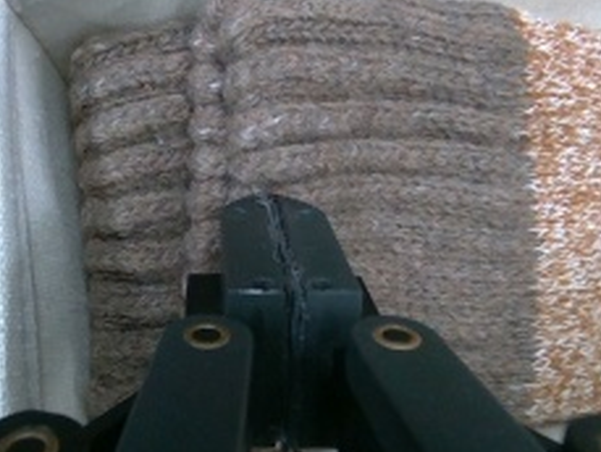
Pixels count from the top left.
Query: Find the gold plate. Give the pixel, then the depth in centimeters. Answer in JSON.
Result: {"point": null, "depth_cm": null}
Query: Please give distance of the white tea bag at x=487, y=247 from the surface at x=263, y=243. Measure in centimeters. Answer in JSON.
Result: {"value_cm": null}
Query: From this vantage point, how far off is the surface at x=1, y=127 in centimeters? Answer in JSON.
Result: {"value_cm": 8.2}
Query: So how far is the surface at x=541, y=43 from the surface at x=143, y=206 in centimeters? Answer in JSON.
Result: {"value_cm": 10.6}
